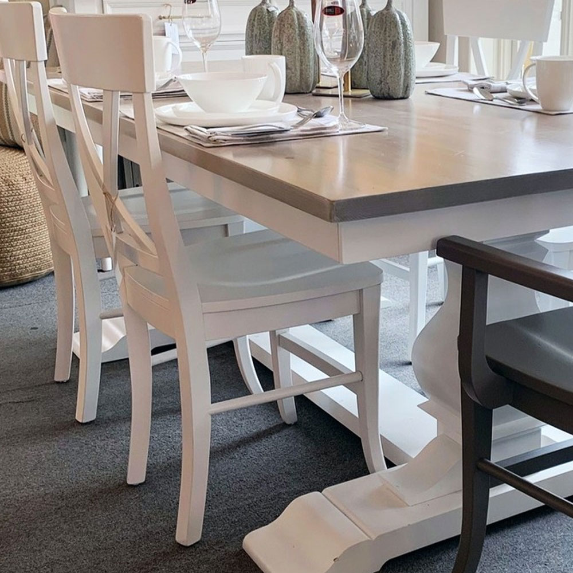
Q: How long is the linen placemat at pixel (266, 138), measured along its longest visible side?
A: I'd put the linen placemat at pixel (266, 138) at 1.6 ft.
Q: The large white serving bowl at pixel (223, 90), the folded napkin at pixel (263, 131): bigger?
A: Probably the folded napkin.
